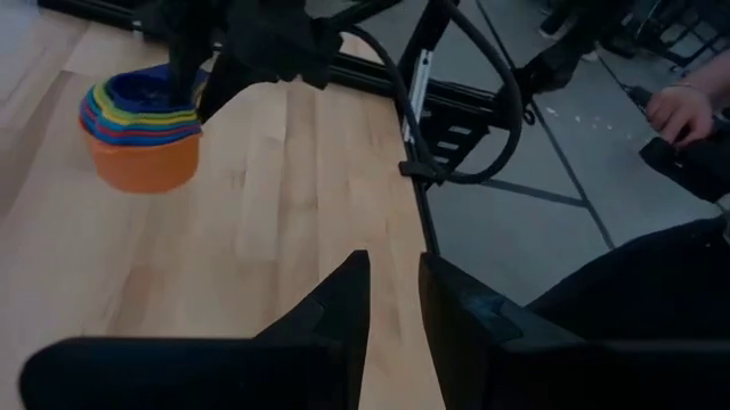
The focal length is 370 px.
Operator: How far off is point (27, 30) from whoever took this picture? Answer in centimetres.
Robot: I'd say 47.0 centimetres.
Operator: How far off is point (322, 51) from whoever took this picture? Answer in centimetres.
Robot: I'd say 25.1 centimetres.
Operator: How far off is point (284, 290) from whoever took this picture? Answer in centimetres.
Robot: I'd say 39.4 centimetres.
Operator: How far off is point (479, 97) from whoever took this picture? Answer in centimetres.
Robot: I'd say 76.5 centimetres.
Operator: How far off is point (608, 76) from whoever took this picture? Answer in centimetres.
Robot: I'd say 397.0 centimetres.
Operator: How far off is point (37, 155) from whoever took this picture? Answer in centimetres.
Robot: I'd say 38.0 centimetres.
